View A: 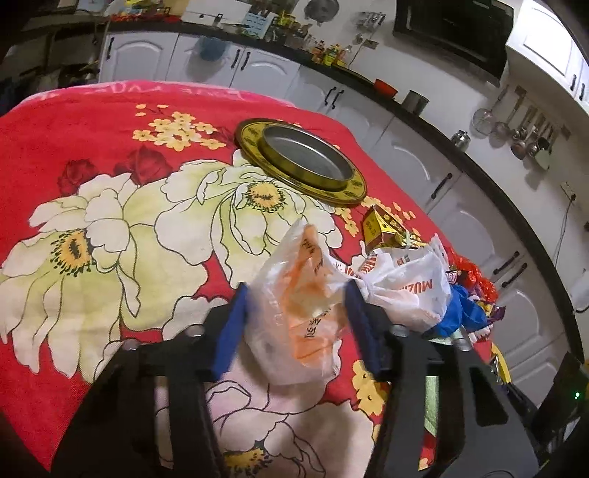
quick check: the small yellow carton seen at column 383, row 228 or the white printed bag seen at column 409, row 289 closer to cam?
The white printed bag
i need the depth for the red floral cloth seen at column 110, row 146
About 151mm
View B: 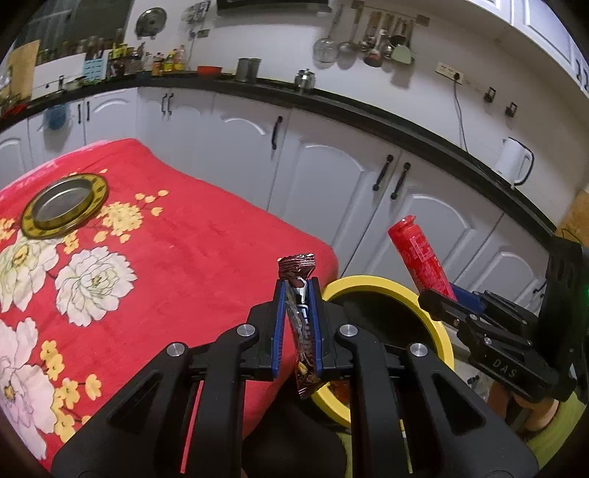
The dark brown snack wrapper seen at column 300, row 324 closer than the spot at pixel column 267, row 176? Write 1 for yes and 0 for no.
1
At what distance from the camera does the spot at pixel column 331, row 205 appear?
About 783mm
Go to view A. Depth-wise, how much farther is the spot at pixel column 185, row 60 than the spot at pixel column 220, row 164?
About 655mm
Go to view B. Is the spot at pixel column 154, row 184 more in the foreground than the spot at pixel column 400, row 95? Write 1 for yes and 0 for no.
1
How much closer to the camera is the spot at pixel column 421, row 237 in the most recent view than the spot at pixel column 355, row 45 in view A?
1233mm
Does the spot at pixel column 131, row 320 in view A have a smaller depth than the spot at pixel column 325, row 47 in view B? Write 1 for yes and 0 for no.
1
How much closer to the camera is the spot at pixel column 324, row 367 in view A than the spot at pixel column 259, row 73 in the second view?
1095mm
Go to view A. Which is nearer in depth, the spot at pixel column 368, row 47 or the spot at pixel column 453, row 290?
The spot at pixel column 453, row 290
